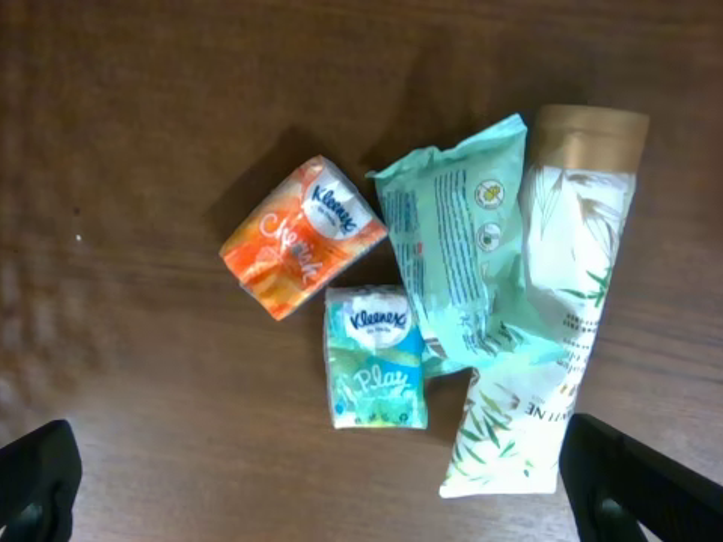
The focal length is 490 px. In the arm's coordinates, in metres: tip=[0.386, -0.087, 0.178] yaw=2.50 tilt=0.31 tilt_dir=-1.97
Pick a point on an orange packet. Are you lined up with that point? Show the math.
Orange packet: pixel (314, 226)
Where the gripper would land: (346, 286)
Offset right in the image ≈ -0.016 m
Offset up in the image ≈ 0.032 m
Image right, in the arm's axes = (cos(yaw), sin(yaw)) = (cos(2.50), sin(2.50)) = (-0.801, 0.598)
Image up, in the arm's axes = (-sin(yaw), cos(yaw)) = (-0.598, -0.801)
Move = offset right × image right + offset up × image up = -0.016 × (-0.801, 0.598) + 0.032 × (-0.598, -0.801) = (-0.006, -0.035) m
Goal = tip + move = (0.386, -0.087) + (-0.006, -0.035) = (0.380, -0.122) m
Length of the move = √((-0.006)² + (-0.035)²) = 0.036 m
Lined up (within 0.02 m)? 0.036 ≥ 0.02, so no
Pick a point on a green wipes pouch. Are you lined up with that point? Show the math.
Green wipes pouch: pixel (374, 341)
Where the gripper would land: (346, 286)
Offset right in the image ≈ 0.016 m
Offset up in the image ≈ -0.027 m
Image right, in the arm's axes = (cos(yaw), sin(yaw)) = (cos(2.50), sin(2.50)) = (-0.801, 0.598)
Image up, in the arm's axes = (-sin(yaw), cos(yaw)) = (-0.598, -0.801)
Move = offset right × image right + offset up × image up = 0.016 × (-0.801, 0.598) + (-0.027) × (-0.598, -0.801) = (0.003, 0.031) m
Goal = tip + move = (0.386, -0.087) + (0.003, 0.031) = (0.389, -0.056) m
Length of the move = √(0.003² + 0.031²) = 0.031 m
Lined up (within 0.02 m)? 0.031 ≥ 0.02, so no
